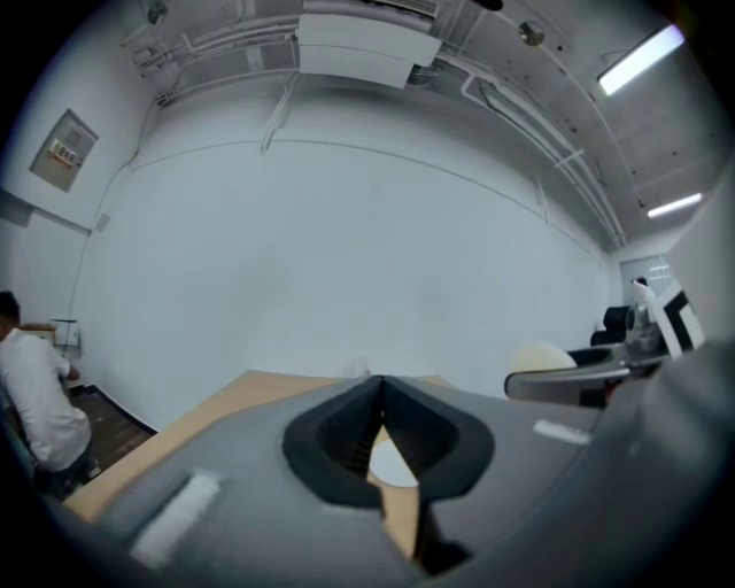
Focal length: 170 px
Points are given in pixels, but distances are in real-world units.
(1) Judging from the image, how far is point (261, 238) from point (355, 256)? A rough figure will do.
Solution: 48cm
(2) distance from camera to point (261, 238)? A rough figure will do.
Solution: 74cm
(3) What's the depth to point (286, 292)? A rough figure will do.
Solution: 75cm
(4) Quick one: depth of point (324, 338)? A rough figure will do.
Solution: 77cm
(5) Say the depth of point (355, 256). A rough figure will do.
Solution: 84cm
